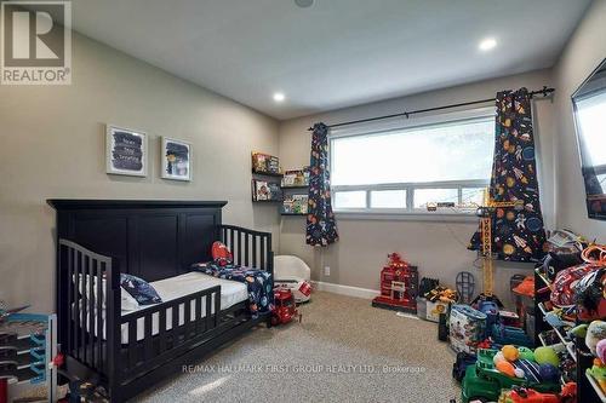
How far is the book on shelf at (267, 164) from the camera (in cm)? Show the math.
Edges: (251, 163), (279, 163)
Actual size ≈ 38.3 cm
Size in the image = 279 - 251 = 28 px
Focal length ≈ 280 px
Distance = focal length · actual size / size in the image = 280 · 38.3 / 28 = 383.0 cm
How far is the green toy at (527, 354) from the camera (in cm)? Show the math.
Edges: (518, 354), (534, 354)
Actual size ≈ 9.0 cm
Size in the image = 534 - 518 = 16 px
Distance = focal length · actual size / size in the image = 280 · 9.0 / 16 = 157.5 cm
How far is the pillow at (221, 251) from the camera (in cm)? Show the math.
Edges: (221, 241), (221, 266)
Actual size ≈ 26.3 cm
Size in the image = 266 - 241 = 25 px
Distance = focal length · actual size / size in the image = 280 · 26.3 / 25 = 294.6 cm
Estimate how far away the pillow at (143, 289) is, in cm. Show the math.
Edges: (123, 273), (153, 304)
Actual size ≈ 29.0 cm
Size in the image = √((153 - 123)² + (304 - 273)²) = 43 px
Distance = focal length · actual size / size in the image = 280 · 29.0 / 43 = 188.8 cm
